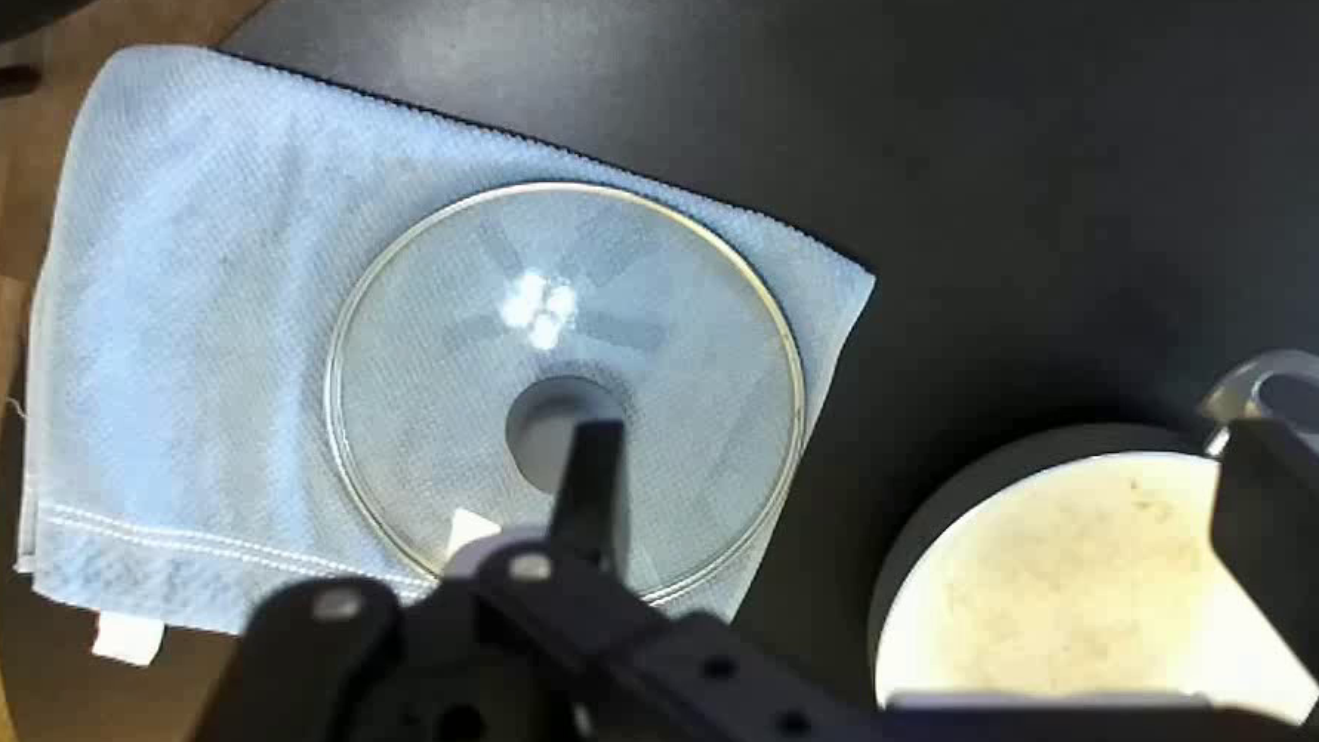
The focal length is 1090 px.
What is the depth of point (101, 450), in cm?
61.2
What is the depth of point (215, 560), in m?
0.64
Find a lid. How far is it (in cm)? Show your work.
Location: (561, 304)
Edge pixels: (329, 358), (803, 412)
Size in the image = sqrt((803 - 329)**2 + (412 - 358)**2) = 477 px
Physical size ~ 26.5 cm
Distance = focal length * physical size / size in the image = 1090 * 26.5 / 477 = 60.6 cm
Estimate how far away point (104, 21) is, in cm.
128.8
